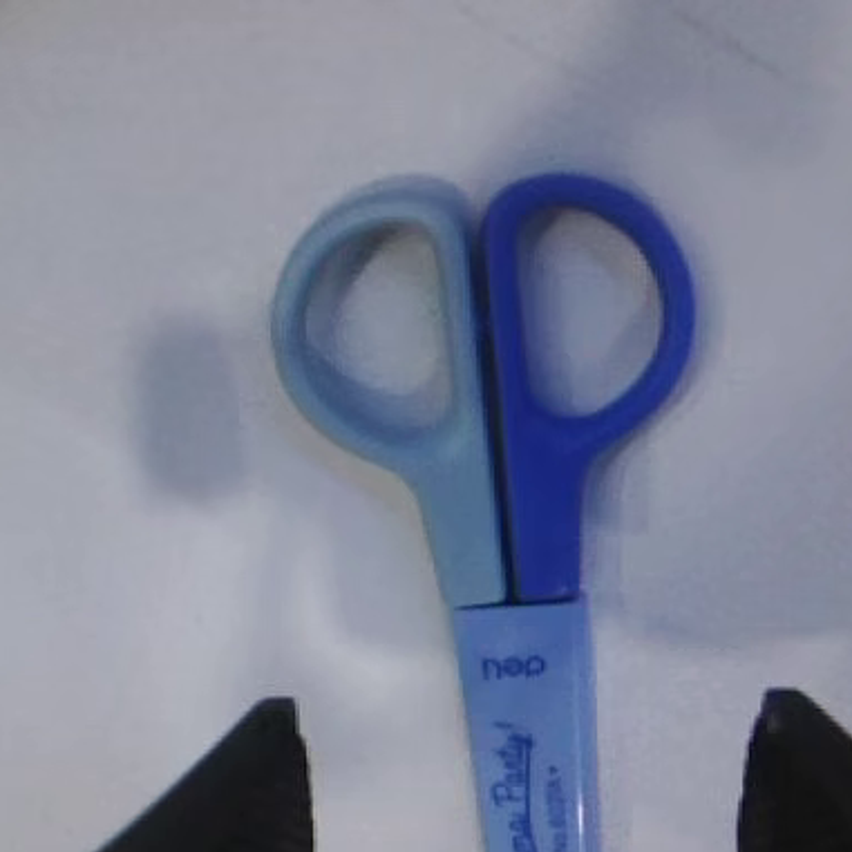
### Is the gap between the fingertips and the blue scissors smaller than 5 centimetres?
Yes.

